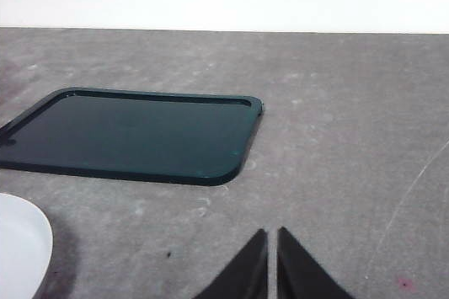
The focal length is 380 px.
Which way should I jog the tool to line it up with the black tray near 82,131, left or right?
left
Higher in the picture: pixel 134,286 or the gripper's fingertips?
the gripper's fingertips
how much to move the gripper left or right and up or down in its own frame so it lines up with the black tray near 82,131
left: 19.9 cm / down: 5.7 cm
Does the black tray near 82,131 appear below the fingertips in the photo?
no
